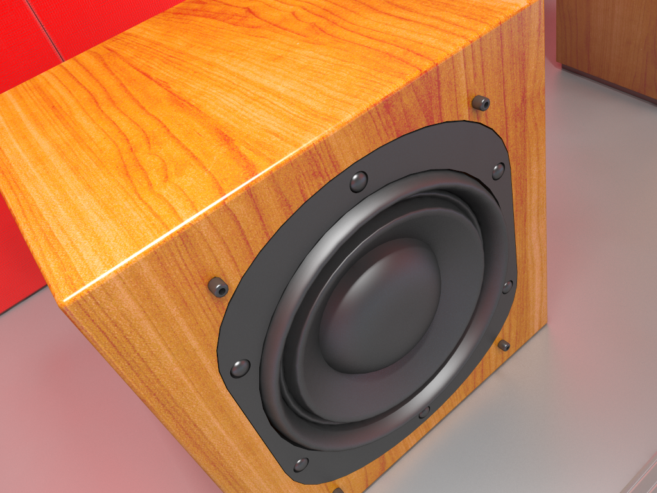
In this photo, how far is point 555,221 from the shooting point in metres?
0.72

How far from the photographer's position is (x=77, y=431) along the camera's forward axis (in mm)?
682

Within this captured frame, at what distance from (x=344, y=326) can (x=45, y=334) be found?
59 centimetres

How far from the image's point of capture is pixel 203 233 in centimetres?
30

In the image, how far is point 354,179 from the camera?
352mm

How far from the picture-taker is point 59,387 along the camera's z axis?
74 cm

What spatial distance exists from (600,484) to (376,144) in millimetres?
363

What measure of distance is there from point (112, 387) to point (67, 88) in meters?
0.39

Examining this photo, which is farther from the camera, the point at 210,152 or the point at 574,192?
the point at 574,192

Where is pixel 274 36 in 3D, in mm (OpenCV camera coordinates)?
(-42, -166, 449)

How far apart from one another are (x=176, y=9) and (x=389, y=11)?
25 centimetres

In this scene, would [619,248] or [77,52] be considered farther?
[77,52]

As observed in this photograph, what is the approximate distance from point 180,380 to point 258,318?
2.3 inches

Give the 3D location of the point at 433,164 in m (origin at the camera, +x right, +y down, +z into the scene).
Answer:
(0.07, -0.06, 0.39)

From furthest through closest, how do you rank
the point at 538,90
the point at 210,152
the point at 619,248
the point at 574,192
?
the point at 574,192 > the point at 619,248 > the point at 538,90 > the point at 210,152

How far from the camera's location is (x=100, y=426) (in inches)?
26.7

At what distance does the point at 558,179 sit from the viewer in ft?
2.56

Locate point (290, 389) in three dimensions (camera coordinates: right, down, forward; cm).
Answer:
(-3, 11, 42)

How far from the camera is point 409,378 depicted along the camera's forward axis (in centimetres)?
50

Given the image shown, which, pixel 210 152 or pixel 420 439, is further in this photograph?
pixel 420 439

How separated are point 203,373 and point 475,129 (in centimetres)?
25

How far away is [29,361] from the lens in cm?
79

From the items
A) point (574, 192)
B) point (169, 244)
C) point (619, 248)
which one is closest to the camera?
point (169, 244)
